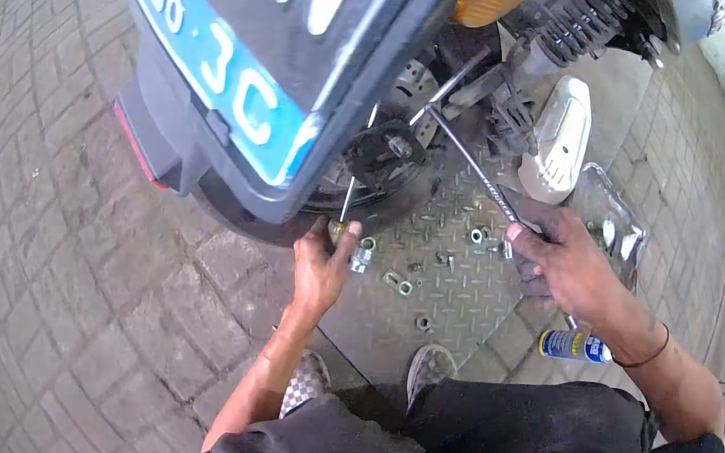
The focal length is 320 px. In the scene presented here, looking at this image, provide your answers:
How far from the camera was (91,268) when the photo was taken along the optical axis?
0.483m

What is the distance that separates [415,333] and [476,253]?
0.695ft

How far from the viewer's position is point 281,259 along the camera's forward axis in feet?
1.877

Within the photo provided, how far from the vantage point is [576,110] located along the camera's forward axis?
0.697 meters

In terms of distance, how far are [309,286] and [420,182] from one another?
250 mm

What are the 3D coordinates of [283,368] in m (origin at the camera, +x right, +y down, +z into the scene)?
(-0.097, 0.178, 0.364)

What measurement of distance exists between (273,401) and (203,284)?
279 mm

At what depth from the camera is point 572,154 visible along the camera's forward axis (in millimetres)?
648

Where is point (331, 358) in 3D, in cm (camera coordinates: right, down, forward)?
(-5.7, 24.3, 55.4)

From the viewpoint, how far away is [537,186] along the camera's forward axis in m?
0.651

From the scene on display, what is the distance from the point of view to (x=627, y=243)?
725mm

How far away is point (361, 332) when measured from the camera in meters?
0.574

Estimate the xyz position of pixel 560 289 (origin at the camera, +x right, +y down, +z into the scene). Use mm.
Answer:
(151, 50, 209)

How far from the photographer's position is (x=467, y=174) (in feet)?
2.202

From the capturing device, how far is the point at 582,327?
0.703 feet
